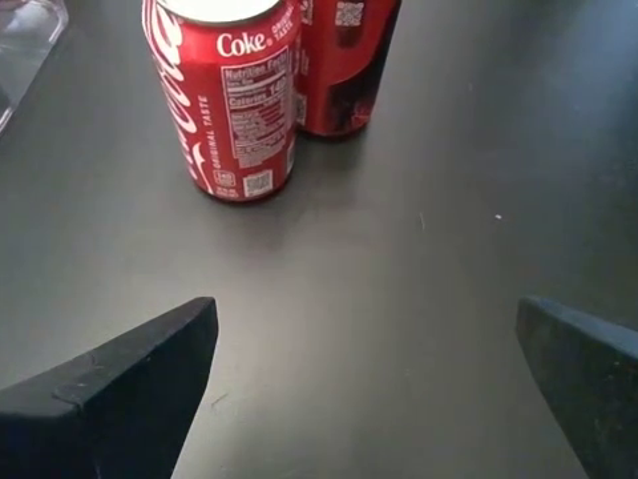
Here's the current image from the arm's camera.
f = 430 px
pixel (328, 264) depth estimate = 24.8 centimeters
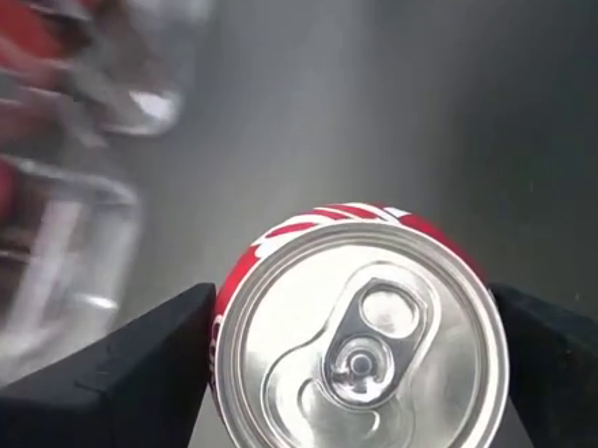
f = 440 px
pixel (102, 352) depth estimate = 7.2 centimeters
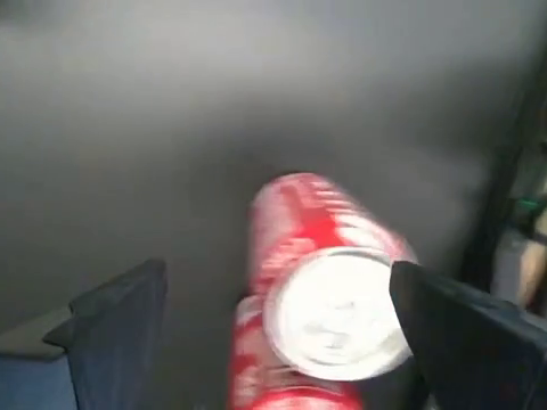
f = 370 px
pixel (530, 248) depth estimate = 25.6 centimeters
